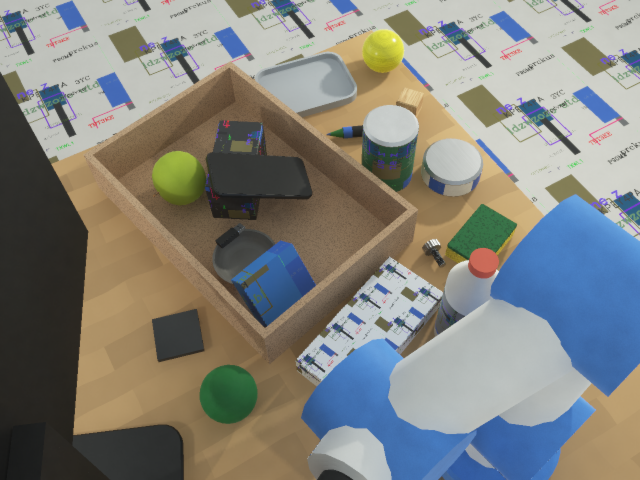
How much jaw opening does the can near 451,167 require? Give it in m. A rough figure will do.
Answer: 0.08 m
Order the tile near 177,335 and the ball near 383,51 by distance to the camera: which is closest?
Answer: the tile
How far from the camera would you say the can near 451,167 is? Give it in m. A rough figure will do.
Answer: 0.97 m
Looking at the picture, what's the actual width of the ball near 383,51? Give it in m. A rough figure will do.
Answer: 0.06 m
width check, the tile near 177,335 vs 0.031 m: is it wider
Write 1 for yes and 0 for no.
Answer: 1
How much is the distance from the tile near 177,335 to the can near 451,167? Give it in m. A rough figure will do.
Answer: 0.44 m
